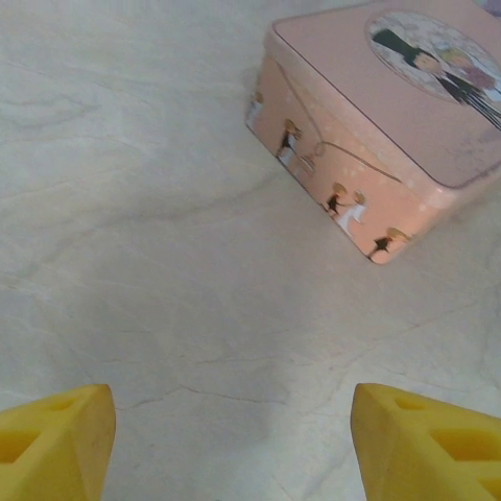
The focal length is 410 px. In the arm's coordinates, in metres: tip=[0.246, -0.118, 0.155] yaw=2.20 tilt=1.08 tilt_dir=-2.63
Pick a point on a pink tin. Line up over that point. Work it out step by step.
Pink tin: at (397, 106)
Where the gripper would land: (171, 479)
Error right in the picture ≈ 0.120 m
Error up in the picture ≈ 0.204 m
Picture right, in the arm's axes = (cos(yaw), sin(yaw)) = (cos(2.20), sin(2.20)) = (-0.589, 0.808)
Picture up, in the arm's axes = (-sin(yaw), cos(yaw)) = (-0.808, -0.589)
Move = error right * picture right + error up * picture up = 0.120 * (-0.589, 0.808) + 0.204 * (-0.808, -0.589) = (-0.236, -0.023) m
New position = tip + move = (0.246, -0.118) + (-0.236, -0.023) = (0.010, -0.141) m
Length of the move = sqrt((-0.236)^2 + (-0.023)^2) = 0.237 m
Lined up to begin with (within 0.02 m)? 0.237 >= 0.02, so no
